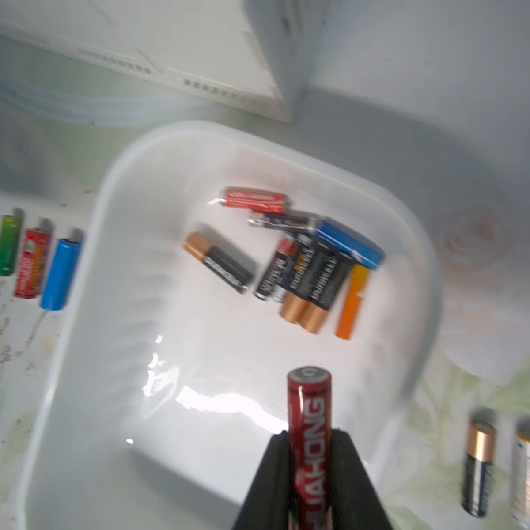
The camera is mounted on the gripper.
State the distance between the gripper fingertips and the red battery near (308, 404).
The red battery near (308, 404) is 0.021 m away.
